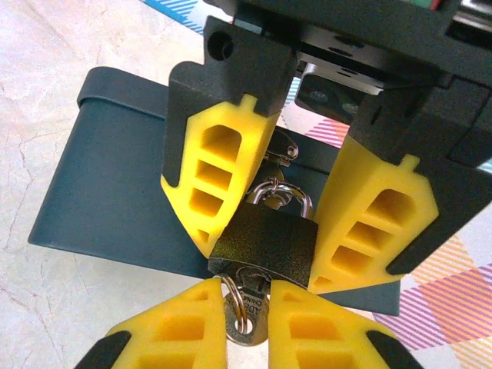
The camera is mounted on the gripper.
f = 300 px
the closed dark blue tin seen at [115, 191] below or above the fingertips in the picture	Above.
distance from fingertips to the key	0.6 centimeters.
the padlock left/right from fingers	Right by 0.6 centimeters.
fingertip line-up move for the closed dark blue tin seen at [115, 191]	Left by 5.0 centimeters, then up by 1.9 centimeters.
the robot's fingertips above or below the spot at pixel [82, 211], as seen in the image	Below.
